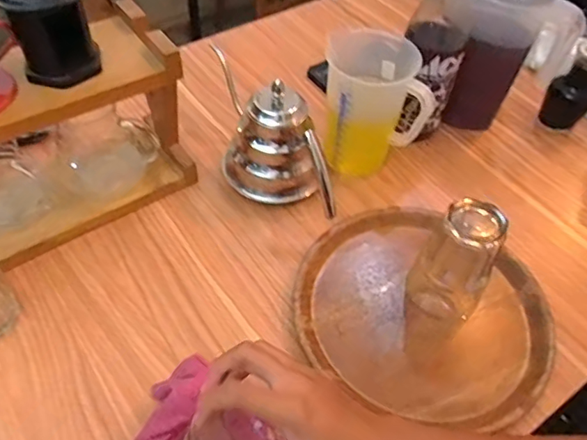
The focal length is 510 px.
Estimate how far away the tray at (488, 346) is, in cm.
60.4
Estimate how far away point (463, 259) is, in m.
0.53
